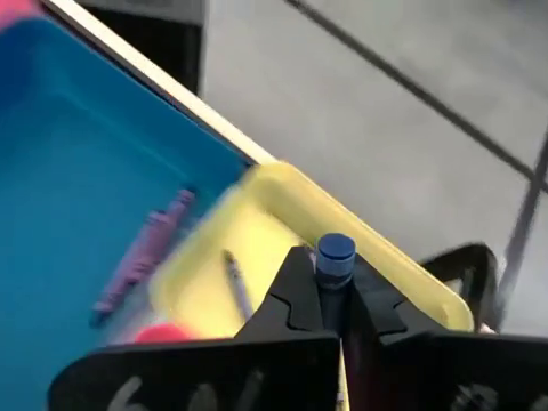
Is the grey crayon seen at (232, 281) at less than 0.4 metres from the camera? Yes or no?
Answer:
yes
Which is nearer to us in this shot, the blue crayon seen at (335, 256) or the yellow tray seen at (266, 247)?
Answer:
the blue crayon
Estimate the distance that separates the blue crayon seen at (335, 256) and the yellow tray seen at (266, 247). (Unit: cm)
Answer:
about 21.6 centimetres
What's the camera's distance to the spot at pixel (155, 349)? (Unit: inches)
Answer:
about 1.4 inches
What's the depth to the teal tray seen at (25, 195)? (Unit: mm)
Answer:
about 271 millimetres
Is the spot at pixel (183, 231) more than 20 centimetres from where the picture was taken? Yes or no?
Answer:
yes
